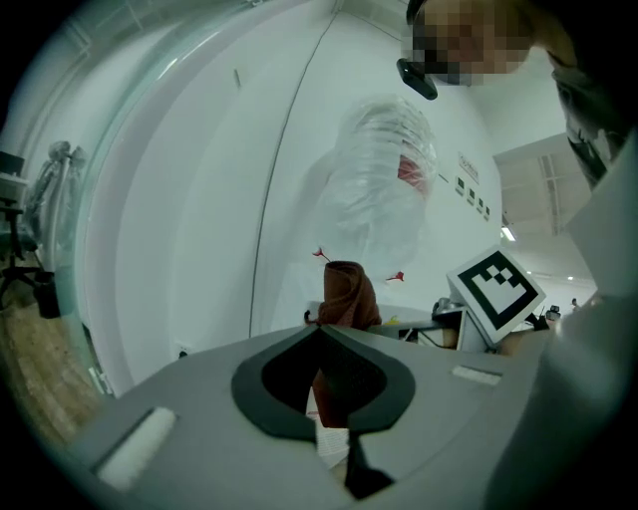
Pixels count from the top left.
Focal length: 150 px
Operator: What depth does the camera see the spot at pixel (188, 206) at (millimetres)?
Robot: 375 mm.
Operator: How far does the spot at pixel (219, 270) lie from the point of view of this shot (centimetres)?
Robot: 41.7 cm.
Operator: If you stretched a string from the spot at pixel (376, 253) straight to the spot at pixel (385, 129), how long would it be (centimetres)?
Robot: 25.4 cm.
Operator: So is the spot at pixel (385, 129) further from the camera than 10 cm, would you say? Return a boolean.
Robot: True
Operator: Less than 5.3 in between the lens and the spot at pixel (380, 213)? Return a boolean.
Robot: False
